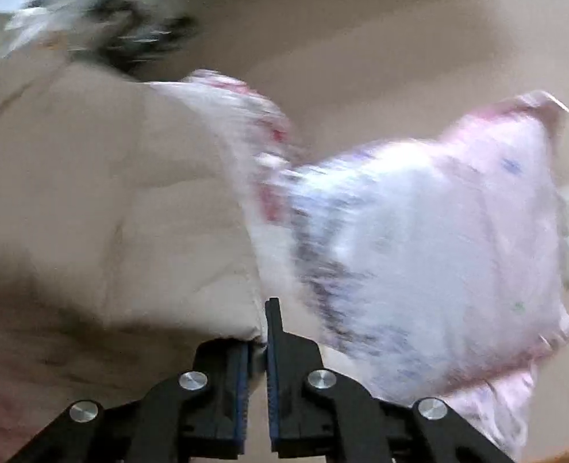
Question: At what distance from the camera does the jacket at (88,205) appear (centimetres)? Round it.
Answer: About 10 cm.

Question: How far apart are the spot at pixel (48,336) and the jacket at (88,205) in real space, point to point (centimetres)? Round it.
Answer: They're about 4 cm apart.

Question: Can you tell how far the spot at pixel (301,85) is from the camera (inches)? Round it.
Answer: Maybe 22 in.

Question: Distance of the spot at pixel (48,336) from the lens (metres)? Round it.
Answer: Around 0.09 m.

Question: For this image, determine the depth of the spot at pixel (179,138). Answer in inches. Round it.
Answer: Its depth is about 5 in.

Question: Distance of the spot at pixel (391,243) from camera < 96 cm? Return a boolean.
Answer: true

